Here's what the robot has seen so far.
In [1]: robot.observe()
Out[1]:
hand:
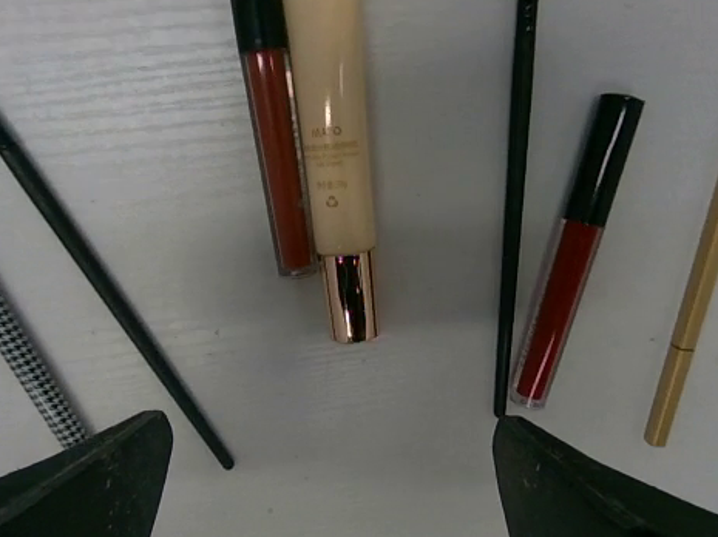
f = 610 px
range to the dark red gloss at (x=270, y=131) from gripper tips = 87 mm
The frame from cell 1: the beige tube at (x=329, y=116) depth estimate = 168 mm
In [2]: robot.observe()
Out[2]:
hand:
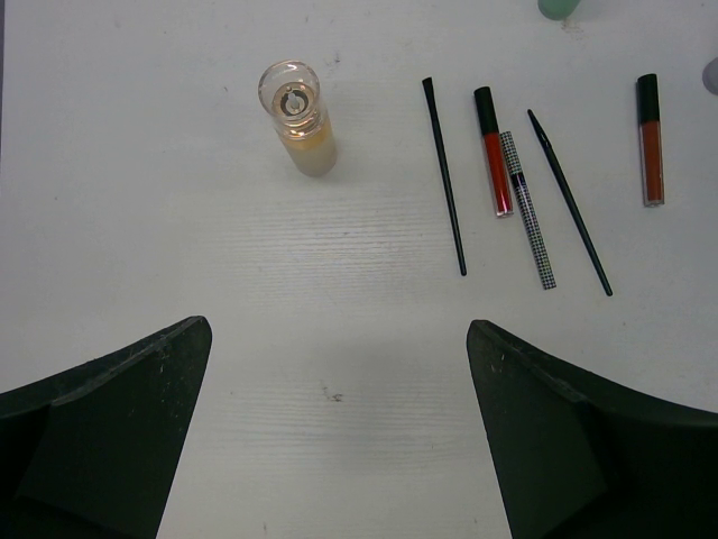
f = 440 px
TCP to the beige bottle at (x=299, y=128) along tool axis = 153 mm
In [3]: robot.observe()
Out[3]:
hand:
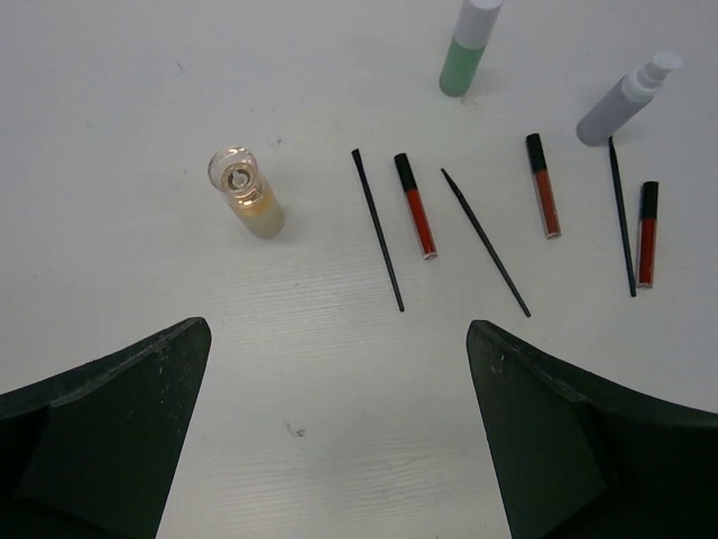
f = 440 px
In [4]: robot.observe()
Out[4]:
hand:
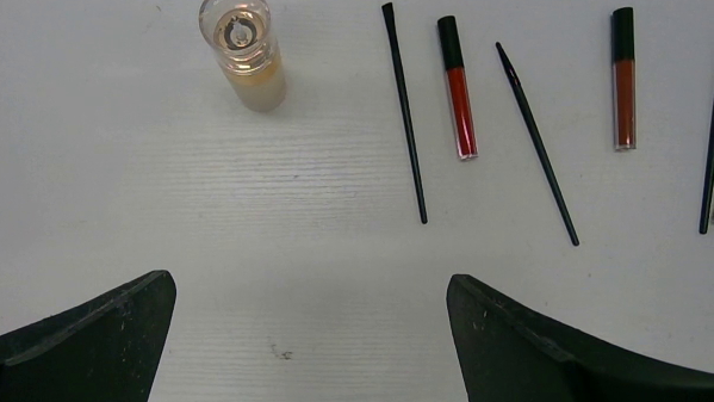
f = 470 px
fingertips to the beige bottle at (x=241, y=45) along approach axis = 142 mm
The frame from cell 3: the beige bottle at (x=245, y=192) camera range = 311 mm
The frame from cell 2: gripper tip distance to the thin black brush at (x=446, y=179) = 234 mm
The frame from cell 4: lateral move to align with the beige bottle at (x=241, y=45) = 40 mm left
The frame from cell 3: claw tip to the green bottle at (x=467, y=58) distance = 330 mm
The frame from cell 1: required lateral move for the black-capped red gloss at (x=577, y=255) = right
